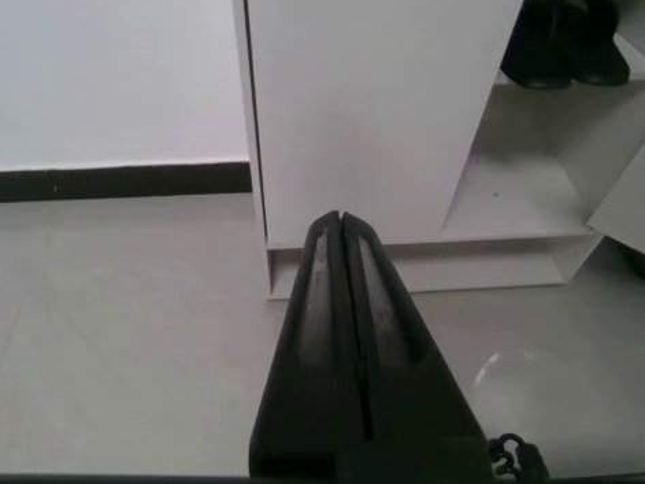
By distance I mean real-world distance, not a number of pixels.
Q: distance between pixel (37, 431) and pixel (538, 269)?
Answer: About 68.2 centimeters, straight-line.
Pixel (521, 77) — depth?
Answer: Close to 43.1 centimeters.
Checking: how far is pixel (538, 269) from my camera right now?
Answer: About 65.3 centimeters.
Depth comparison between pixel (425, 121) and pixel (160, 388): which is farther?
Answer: Pixel (160, 388) sits farther back.
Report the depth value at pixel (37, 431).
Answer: Close to 49.0 centimeters.
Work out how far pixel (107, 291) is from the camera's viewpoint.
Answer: 60.2 centimeters or so.
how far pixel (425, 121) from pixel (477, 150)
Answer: Looks like 25.5 centimeters.
